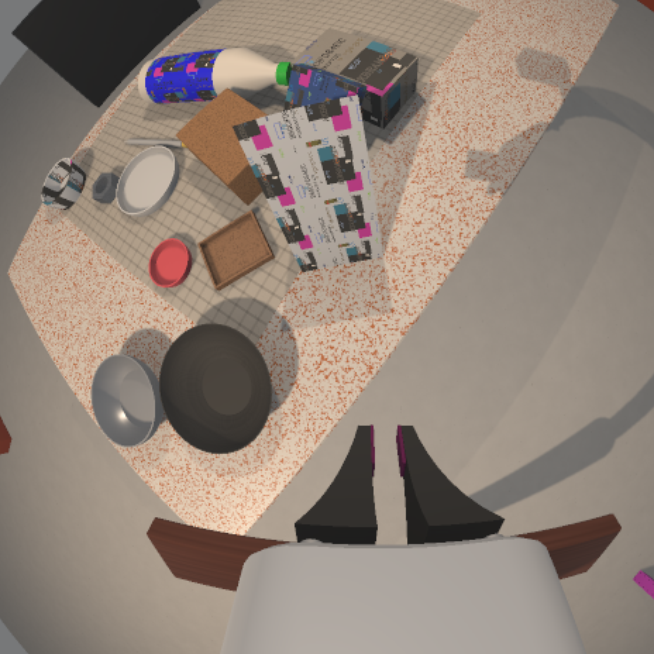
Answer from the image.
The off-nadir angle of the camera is 11°.
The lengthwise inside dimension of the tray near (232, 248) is 6.4 cm.
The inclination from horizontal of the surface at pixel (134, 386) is 0°.
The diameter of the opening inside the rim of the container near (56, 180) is 7.0 cm.
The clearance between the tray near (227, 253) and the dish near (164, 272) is 1.3 cm.
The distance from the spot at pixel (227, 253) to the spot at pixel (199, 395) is 15.0 cm.
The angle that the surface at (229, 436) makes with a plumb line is 46°.
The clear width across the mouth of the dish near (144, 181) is 9.3 cm.
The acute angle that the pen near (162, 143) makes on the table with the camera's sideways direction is 18°.
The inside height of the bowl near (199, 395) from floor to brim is 3.2 cm.
